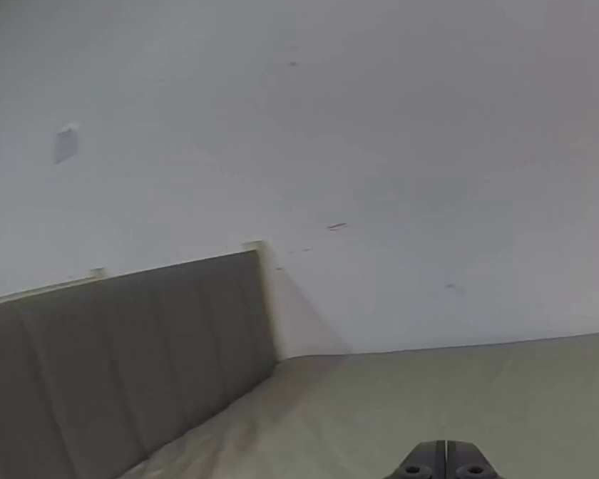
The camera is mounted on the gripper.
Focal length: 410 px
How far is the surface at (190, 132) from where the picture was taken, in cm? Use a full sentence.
The range from the camera to the surface at (190, 132) is 149 cm.
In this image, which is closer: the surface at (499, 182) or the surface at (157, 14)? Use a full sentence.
Comparing the surface at (499, 182) with the surface at (157, 14), the nearer to the camera is the surface at (499, 182).
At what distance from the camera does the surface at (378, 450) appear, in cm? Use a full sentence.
From the look of it, the surface at (378, 450) is 61 cm from the camera.
